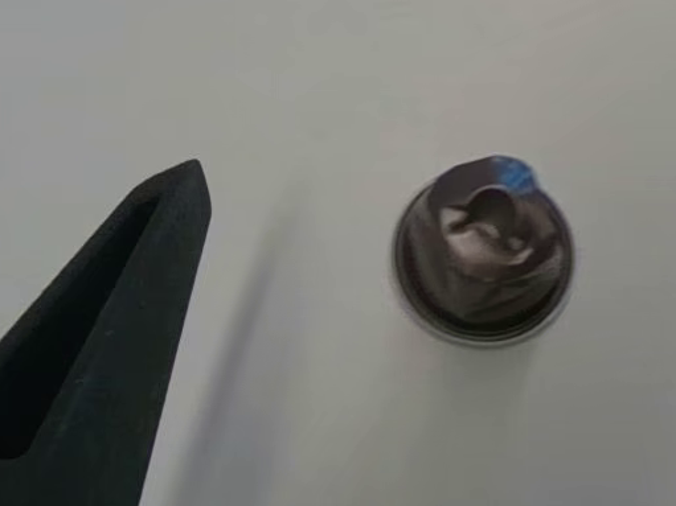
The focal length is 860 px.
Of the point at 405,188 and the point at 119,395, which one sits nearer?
the point at 119,395

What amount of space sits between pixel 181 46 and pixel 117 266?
0.342ft

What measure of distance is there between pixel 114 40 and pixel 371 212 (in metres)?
0.07

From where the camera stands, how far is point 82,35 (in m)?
0.20

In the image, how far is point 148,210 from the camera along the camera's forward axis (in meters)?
0.11

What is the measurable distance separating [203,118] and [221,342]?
49mm

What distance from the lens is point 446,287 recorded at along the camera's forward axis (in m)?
0.15

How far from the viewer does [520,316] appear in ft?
0.54

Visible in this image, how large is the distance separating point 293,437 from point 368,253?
0.130ft

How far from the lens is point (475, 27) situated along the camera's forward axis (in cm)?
18.7

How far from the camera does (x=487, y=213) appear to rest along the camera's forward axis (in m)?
0.14

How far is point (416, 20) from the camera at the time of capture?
18.9 cm

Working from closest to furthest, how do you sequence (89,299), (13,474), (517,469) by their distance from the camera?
(13,474) < (89,299) < (517,469)

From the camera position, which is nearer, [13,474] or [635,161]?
[13,474]

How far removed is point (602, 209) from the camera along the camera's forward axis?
6.78 inches

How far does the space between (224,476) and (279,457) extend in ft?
0.04

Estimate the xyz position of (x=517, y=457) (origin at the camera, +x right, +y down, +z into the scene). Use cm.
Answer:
(3.5, 4.0, 16.3)

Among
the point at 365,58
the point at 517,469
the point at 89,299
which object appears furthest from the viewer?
the point at 365,58

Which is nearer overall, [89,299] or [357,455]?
[89,299]

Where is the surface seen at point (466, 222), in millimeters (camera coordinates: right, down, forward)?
(22, -5, 145)

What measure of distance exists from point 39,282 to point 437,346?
0.08 m

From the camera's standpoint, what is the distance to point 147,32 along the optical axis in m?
0.20

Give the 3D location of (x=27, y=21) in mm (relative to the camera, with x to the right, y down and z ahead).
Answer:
(-69, -52, 203)
